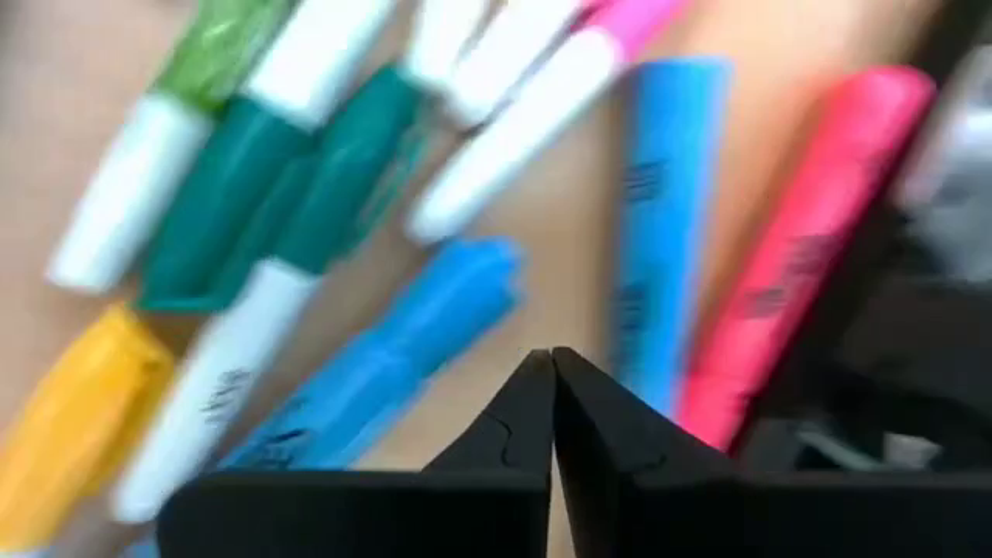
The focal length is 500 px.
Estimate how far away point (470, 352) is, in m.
0.117
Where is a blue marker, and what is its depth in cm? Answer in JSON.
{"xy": [394, 349], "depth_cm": 9.5}
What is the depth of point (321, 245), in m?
0.083
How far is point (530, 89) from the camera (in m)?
0.098
